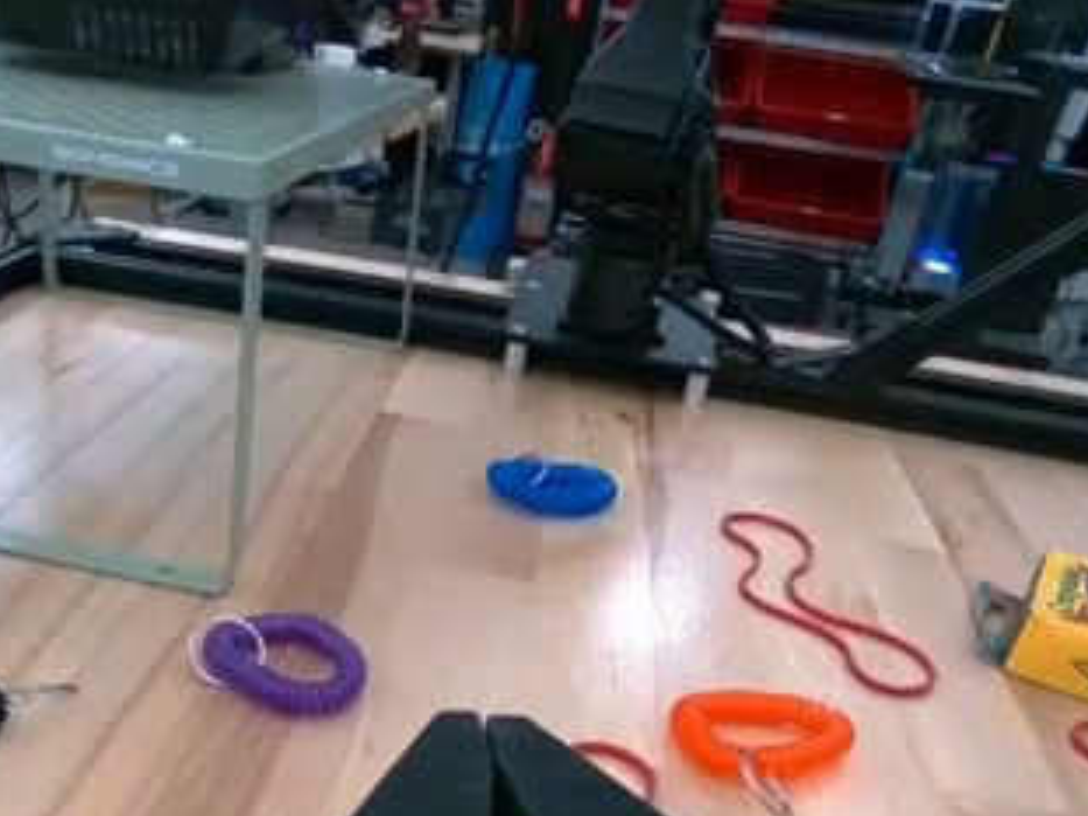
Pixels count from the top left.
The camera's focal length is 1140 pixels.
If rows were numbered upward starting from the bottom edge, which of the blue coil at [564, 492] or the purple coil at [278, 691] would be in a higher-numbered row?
The blue coil
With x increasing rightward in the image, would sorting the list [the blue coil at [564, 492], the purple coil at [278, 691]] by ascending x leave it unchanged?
No
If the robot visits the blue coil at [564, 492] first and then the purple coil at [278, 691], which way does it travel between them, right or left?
Left
